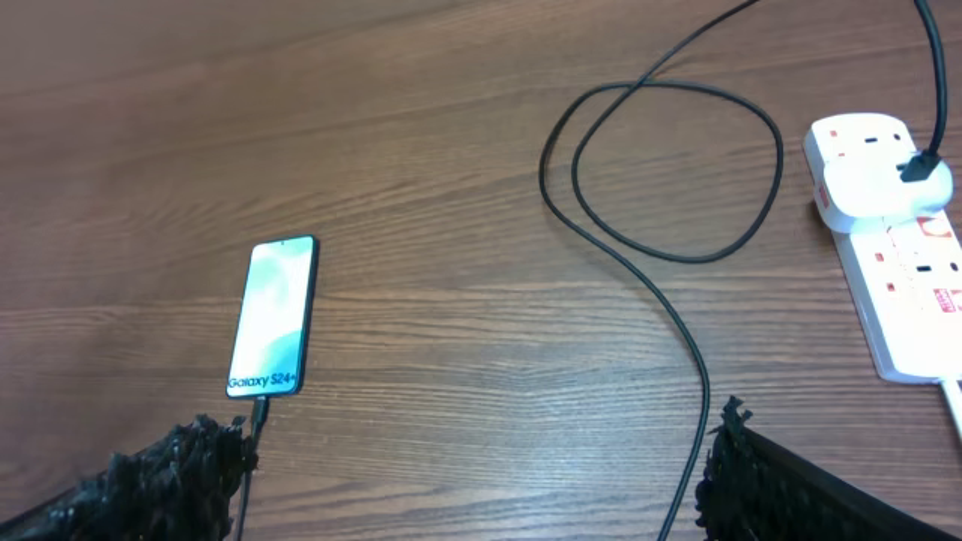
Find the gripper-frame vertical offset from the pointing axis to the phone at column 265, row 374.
19.8 centimeters down

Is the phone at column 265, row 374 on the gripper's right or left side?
left

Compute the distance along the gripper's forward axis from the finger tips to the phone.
28.5 centimeters

